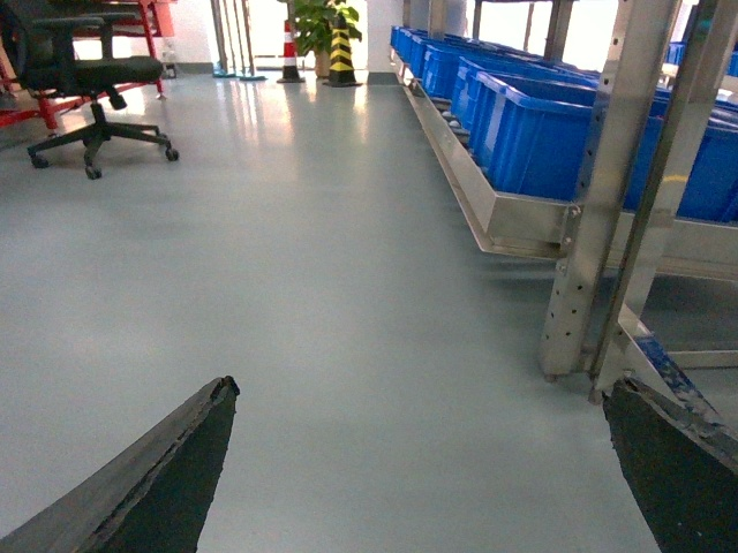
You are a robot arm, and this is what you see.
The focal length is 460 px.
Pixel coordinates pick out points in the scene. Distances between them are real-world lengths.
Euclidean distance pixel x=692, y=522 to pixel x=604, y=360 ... 82.0 cm.
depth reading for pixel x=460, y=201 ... 99.5 cm.
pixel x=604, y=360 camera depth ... 80.9 cm.
